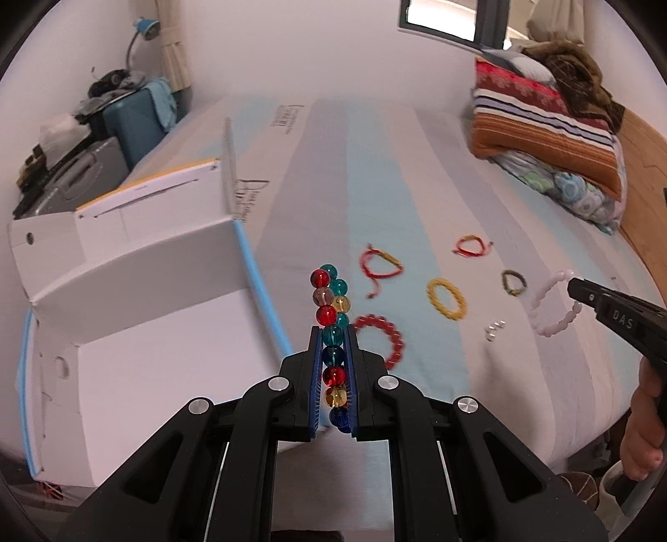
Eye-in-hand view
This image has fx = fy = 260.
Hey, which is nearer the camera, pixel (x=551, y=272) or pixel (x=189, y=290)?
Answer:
pixel (x=189, y=290)
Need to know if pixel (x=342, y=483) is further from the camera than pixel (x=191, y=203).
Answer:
no
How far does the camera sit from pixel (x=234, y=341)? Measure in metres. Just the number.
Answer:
0.29
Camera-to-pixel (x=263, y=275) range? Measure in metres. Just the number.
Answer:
0.36
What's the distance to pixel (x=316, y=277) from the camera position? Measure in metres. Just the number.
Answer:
0.13
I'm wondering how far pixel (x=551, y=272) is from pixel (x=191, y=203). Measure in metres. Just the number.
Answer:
0.77
